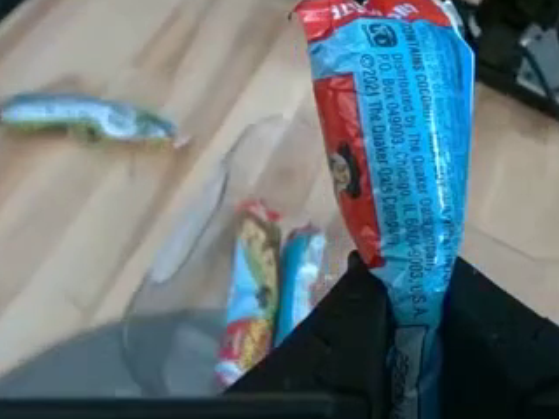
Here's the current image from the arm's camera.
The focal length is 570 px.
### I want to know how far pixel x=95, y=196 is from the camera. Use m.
It's roughly 0.415m from the lens.

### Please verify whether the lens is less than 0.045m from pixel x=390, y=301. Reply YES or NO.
NO

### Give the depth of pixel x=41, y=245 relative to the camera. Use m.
I'd estimate 0.397m.

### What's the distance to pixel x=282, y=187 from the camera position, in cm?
Depth: 43.6cm.

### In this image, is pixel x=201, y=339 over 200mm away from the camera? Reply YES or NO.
YES

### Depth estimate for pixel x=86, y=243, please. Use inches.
Around 15.8in.

